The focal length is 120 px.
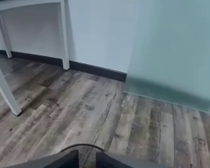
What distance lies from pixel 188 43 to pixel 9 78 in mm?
1793

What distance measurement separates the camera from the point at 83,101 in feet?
3.213

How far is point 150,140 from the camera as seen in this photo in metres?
0.754

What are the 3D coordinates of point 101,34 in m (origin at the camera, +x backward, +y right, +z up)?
(-1.064, -0.021, 0.463)

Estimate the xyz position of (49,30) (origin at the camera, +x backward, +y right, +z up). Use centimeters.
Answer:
(-117.6, -60.0, 61.6)

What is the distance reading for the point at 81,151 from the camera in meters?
0.646

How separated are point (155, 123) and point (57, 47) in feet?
4.142

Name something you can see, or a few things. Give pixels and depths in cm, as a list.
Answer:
- bin (78, 147): 66.5 cm

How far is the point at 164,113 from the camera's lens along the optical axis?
3.142 ft

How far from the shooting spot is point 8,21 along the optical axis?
1.233m

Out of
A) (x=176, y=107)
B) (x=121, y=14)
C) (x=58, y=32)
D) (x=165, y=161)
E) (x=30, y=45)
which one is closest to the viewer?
(x=165, y=161)

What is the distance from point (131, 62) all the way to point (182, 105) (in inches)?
25.74

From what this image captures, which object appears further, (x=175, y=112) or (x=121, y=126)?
(x=175, y=112)

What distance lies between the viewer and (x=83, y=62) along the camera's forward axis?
129.7 centimetres

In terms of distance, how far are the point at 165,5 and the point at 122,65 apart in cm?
63.4

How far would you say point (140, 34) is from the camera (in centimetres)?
85.2

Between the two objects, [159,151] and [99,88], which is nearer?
[159,151]

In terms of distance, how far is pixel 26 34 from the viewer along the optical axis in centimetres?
128.2
